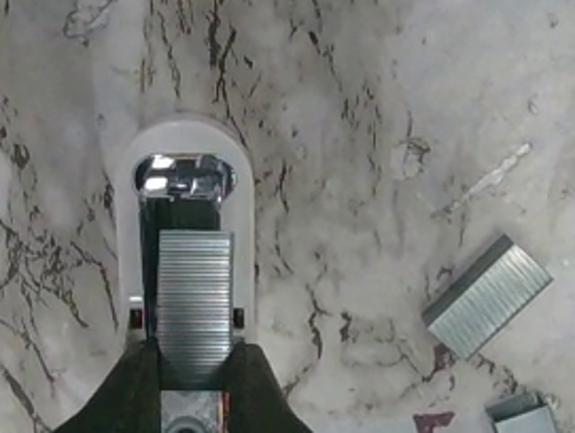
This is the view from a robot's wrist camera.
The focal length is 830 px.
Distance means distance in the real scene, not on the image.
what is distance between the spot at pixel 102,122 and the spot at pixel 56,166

Roughly 0.5 inches in a straight line.

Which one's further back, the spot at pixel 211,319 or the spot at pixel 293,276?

I'd go with the spot at pixel 293,276.

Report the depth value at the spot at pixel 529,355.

7.3 inches or so.

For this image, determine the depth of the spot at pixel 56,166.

Estimated at 6.6 inches.

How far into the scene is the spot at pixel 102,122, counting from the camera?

That's 6.5 inches.

